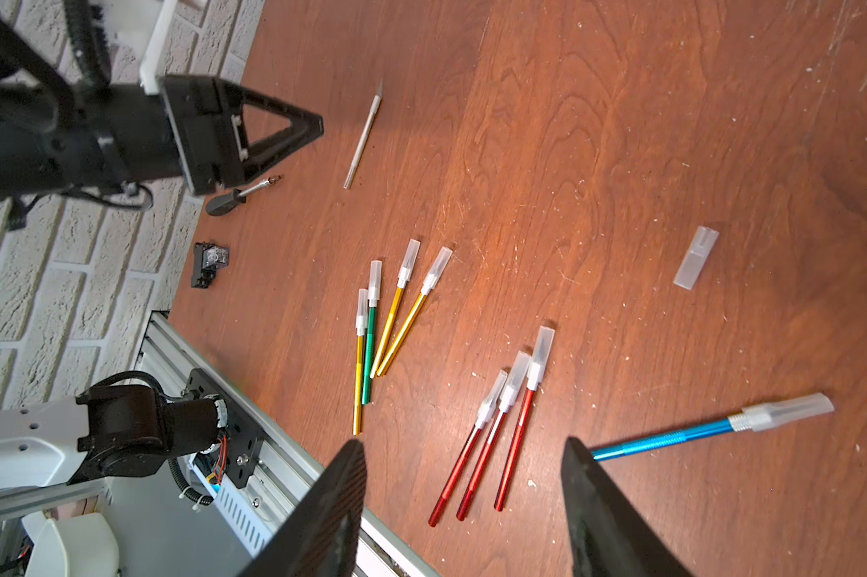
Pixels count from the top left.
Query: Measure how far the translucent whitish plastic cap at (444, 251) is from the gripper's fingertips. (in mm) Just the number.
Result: 252
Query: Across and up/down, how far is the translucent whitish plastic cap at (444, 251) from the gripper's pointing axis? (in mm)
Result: 21 to the left; 56 down
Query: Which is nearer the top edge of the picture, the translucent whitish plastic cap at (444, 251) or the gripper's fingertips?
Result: the translucent whitish plastic cap at (444, 251)
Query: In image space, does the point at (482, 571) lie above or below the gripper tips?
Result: below
